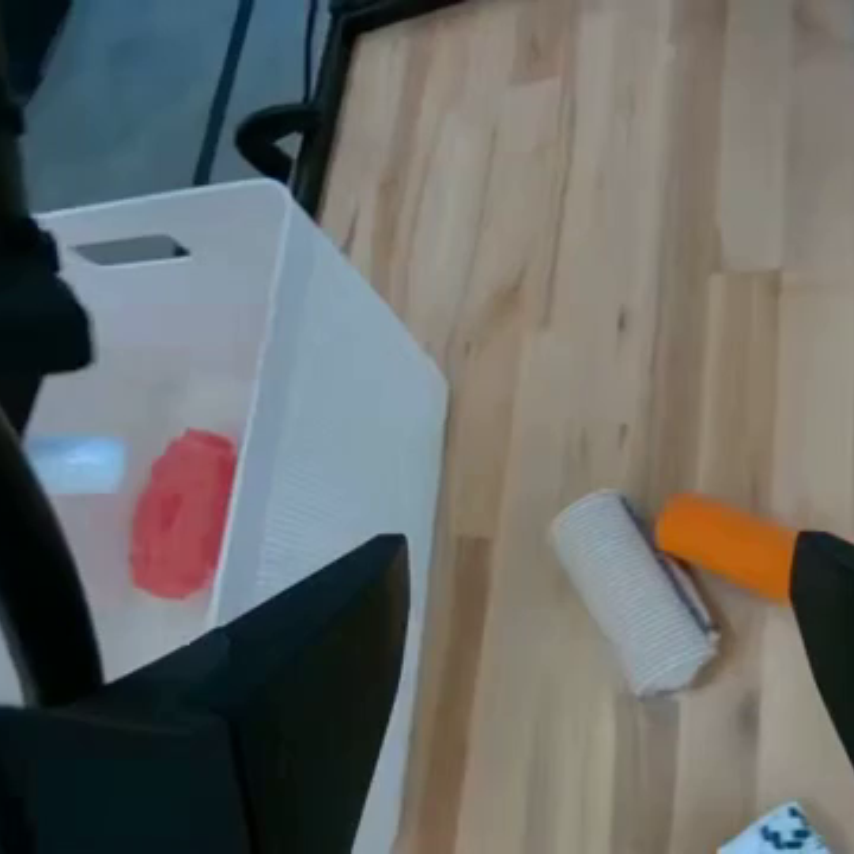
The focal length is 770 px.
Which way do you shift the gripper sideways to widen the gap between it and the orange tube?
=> left
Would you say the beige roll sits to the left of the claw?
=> no
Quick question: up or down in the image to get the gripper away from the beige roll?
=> up
